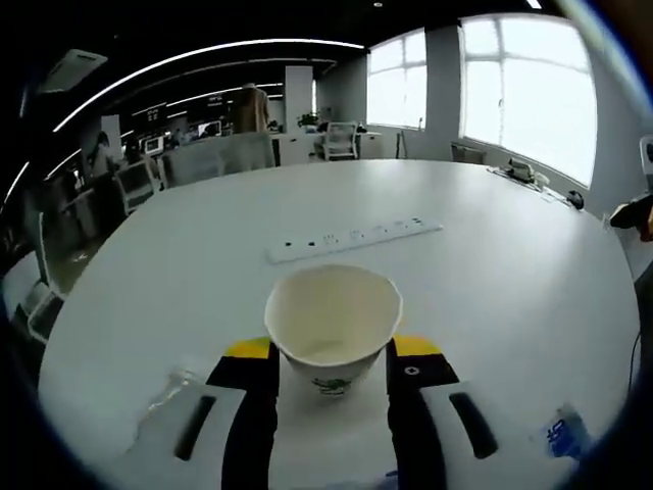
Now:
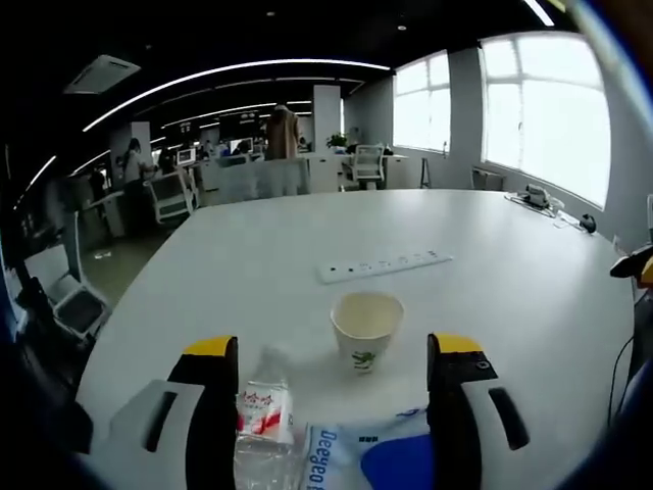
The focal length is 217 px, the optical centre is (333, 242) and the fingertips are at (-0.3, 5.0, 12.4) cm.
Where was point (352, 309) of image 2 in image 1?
[304, 292]
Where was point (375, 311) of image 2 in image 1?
[336, 293]
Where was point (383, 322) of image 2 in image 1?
[347, 311]
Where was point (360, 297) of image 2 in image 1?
[314, 274]
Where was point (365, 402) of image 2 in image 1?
[341, 443]
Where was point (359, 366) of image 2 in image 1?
[328, 393]
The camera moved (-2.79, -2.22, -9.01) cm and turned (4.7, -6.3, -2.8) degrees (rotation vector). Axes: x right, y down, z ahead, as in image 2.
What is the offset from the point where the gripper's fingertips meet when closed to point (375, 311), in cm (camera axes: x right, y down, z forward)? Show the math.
In image 1: (336, 293)
Lens distortion: too large to triangulate
Depth ≈ 21.7 cm
Right of the camera ≈ 4.5 cm
Down from the camera ≈ 7.3 cm
From the fingertips = (right, down, depth) - fingertips = (4.5, 7.3, 21.7) - (-0.3, 5.0, 12.4) = (4.8, 2.3, 9.3) cm
Between the fingers? no
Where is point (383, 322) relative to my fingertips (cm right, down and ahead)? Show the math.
In image 1: (347, 311)
Lens distortion: too large to triangulate
Depth ≈ 21.1 cm
Right of the camera ≈ 5.2 cm
Down from the camera ≈ 8.3 cm
From the fingertips = (right, down, depth) - fingertips = (5.2, 8.3, 21.1) - (-0.3, 5.0, 12.4) = (5.5, 3.3, 8.7) cm
Between the fingers? no
